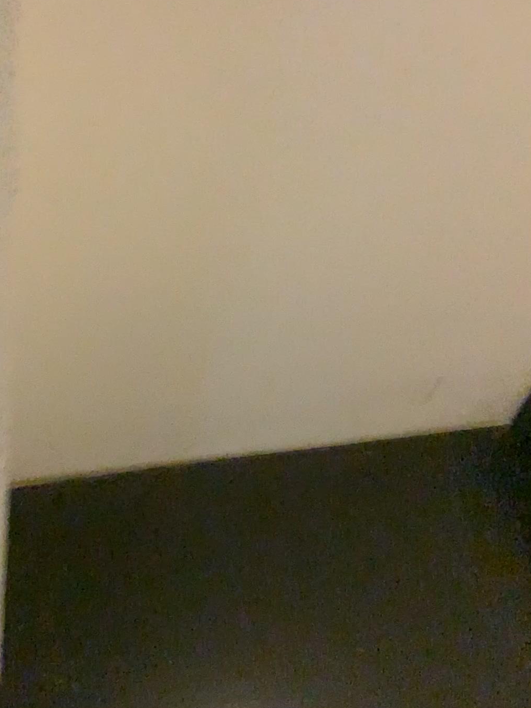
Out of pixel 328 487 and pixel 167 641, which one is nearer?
pixel 167 641

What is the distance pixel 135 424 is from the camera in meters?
1.52

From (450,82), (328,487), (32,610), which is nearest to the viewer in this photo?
(450,82)

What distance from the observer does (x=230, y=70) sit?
1.08 meters

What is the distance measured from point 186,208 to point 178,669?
731mm

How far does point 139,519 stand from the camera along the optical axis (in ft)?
4.99

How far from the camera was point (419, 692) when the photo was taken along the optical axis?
1.40 meters

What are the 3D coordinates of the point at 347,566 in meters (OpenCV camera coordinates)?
(0.16, 0.40, 1.56)

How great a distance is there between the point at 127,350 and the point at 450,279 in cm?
58

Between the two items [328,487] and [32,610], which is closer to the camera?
[32,610]

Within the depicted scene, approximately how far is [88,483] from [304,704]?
555mm

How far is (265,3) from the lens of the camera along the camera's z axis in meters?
1.03

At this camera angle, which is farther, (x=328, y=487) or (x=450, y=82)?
(x=328, y=487)

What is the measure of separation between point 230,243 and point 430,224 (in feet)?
1.12

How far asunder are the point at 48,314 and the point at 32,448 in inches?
12.4

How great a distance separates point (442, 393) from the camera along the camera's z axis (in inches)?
69.8

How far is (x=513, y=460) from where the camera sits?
1.88 m

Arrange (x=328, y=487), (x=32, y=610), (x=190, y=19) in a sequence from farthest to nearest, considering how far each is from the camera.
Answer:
(x=328, y=487)
(x=32, y=610)
(x=190, y=19)

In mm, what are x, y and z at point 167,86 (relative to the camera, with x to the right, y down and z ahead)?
(-124, -335, 1064)

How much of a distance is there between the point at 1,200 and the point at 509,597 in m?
1.29

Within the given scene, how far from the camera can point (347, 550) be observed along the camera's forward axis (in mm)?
1585

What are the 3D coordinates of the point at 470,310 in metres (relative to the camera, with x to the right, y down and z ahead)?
(0.38, -0.08, 1.59)

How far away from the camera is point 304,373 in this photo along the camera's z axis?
1.57m
